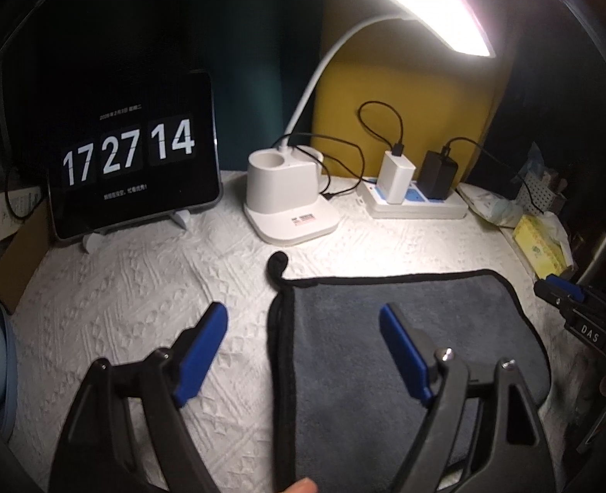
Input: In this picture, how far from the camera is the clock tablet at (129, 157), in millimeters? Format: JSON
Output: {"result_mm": 219}
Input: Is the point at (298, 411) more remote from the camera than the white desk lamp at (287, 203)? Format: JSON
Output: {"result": false}
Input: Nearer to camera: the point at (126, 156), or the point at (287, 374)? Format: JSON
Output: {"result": "point at (287, 374)"}
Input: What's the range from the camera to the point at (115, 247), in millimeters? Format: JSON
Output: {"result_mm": 222}
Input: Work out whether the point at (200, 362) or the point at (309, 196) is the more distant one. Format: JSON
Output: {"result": "point at (309, 196)"}
